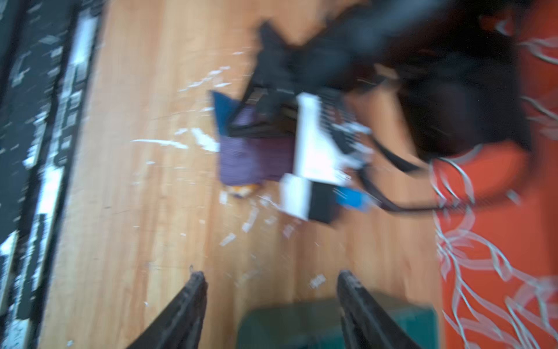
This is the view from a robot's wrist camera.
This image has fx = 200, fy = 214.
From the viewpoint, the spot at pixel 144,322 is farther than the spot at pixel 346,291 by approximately 10.3 cm.
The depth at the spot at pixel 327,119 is 13.8 cm.
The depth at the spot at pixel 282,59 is 14.0 cm.
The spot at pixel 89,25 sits 19.3 cm from the camera.
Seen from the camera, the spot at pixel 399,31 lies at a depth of 12.2 cm.
